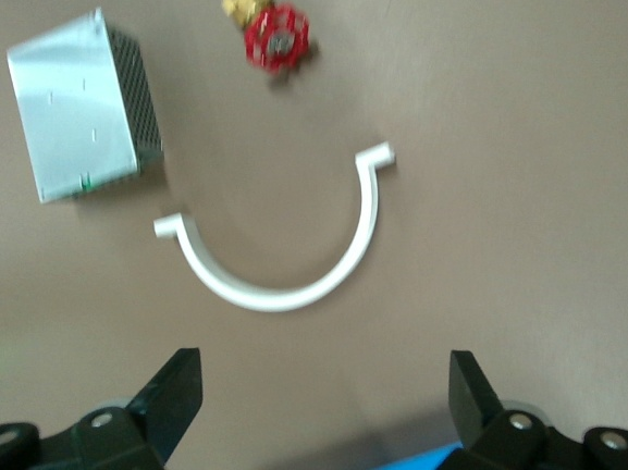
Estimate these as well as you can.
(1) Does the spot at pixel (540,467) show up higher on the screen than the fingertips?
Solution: no
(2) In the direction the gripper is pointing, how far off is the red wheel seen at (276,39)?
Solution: approx. 6.1 in
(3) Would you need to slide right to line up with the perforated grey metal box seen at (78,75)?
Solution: no
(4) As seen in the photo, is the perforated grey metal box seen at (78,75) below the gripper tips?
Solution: no
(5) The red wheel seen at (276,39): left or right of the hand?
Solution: left
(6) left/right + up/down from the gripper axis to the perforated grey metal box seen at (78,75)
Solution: left by 8.2 in / up by 6.2 in
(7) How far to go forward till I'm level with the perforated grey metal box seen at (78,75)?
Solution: approx. 7.3 in
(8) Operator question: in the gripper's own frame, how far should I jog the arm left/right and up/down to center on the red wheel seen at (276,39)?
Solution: left by 1.7 in / up by 6.9 in
